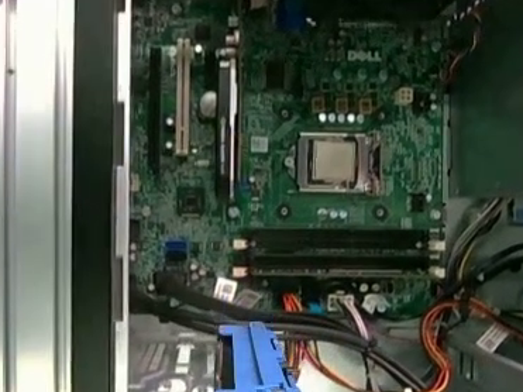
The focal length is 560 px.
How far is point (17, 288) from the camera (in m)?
0.437
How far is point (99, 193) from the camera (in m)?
0.268
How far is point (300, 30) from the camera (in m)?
0.424
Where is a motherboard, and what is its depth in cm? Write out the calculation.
Location: (289, 147)
Opposite edges: (276, 293), (294, 27)
Span in pixels = sqrt((294 - 276)**2 + (293 - 27)**2) = 267 px
Actual span ~ 20.4 cm
Distance = focal length * actual span / span in pixels = 560 * 20.4 / 267 = 42.8 cm
